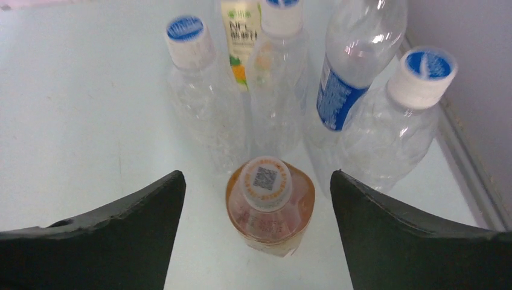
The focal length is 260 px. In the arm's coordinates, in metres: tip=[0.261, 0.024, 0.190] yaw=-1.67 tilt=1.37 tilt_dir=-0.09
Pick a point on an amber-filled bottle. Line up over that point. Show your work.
Amber-filled bottle: pixel (272, 221)
Going straight down, the gripper lands at: (258, 182)
Offset right in the picture ~ 0.008 m
Offset up in the picture ~ -0.020 m
Picture right, in the arm's axes = (cos(yaw), sin(yaw)) = (cos(-1.67), sin(-1.67)) = (-0.099, -0.995)
Picture up, in the arm's axes = (-sin(yaw), cos(yaw)) = (0.995, -0.099)
Move = offset right * picture right + offset up * picture up = 0.008 * (-0.099, -0.995) + (-0.020) * (0.995, -0.099) = (-0.021, -0.006) m
New position = tip + move = (0.261, 0.024) + (-0.021, -0.006) = (0.240, 0.018) m
Distance to move = sqrt((-0.021)**2 + (-0.006)**2) = 0.022 m
Lined up before the move (within 0.02 m)? 0.022 >= 0.02, so no
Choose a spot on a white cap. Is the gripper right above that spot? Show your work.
White cap: pixel (267, 182)
Going straight down, the gripper lands at: (258, 182)
Offset right in the picture ~ 0.006 m
Offset up in the picture ~ -0.001 m
Picture right, in the arm's axes = (cos(yaw), sin(yaw)) = (cos(-1.67), sin(-1.67)) = (-0.099, -0.995)
Picture up, in the arm's axes = (-sin(yaw), cos(yaw)) = (0.995, -0.099)
Move = offset right * picture right + offset up * picture up = 0.006 * (-0.099, -0.995) + (-0.001) * (0.995, -0.099) = (-0.002, -0.006) m
New position = tip + move = (0.261, 0.024) + (-0.002, -0.006) = (0.259, 0.018) m
Distance to move = sqrt((-0.002)**2 + (-0.006)**2) = 0.006 m
Lined up (within 0.02 m)? 0.006 < 0.02, so yes
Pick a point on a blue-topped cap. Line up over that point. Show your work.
Blue-topped cap: pixel (185, 30)
Going straight down, the gripper lands at: (258, 182)
Offset right in the picture ~ -0.043 m
Offset up in the picture ~ 0.089 m
Picture right, in the arm's axes = (cos(yaw), sin(yaw)) = (cos(-1.67), sin(-1.67)) = (-0.099, -0.995)
Picture up, in the arm's axes = (-sin(yaw), cos(yaw)) = (0.995, -0.099)
Move = offset right * picture right + offset up * picture up = -0.043 * (-0.099, -0.995) + 0.089 * (0.995, -0.099) = (0.093, 0.034) m
New position = tip + move = (0.261, 0.024) + (0.093, 0.034) = (0.354, 0.058) m
Distance to move = sqrt(0.093**2 + 0.034**2) = 0.099 m
Lined up before the move (within 0.02 m)? 0.099 >= 0.02, so no
